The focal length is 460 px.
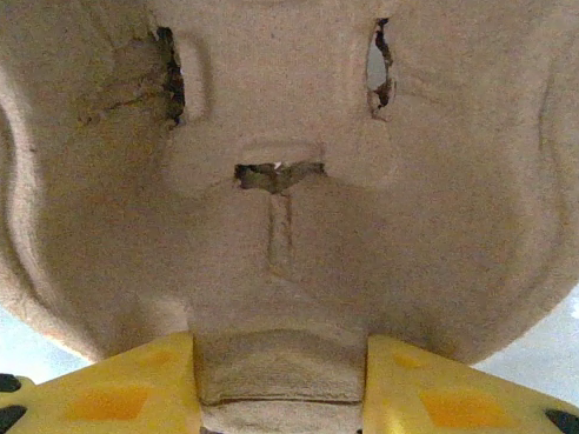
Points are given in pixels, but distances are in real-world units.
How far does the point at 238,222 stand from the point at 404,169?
0.036 meters

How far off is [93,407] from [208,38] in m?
0.069

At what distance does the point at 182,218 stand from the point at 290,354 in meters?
0.036

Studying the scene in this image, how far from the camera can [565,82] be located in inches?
2.64

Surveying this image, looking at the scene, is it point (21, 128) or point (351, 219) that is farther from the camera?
point (351, 219)

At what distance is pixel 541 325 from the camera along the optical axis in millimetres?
158

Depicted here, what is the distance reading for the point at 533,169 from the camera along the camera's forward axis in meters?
0.073

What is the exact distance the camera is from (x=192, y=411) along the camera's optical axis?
0.078 metres

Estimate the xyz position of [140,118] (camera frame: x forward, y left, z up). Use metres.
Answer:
(0.092, 0.030, 0.020)

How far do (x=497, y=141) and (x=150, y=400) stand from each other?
0.219 ft

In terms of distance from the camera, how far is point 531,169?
0.241 ft

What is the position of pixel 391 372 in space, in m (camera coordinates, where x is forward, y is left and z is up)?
(0.077, -0.016, -0.025)

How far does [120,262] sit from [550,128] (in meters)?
0.079

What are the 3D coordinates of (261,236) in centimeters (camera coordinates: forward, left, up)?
(9.3, 0.6, -0.4)

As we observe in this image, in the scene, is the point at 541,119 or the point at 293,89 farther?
the point at 293,89

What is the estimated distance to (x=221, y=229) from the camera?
9.6 centimetres

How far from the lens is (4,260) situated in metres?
0.076

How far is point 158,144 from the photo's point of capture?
0.098m

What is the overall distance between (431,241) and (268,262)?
0.104ft

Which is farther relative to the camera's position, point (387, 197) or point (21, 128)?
point (387, 197)

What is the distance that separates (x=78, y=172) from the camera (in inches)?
3.19
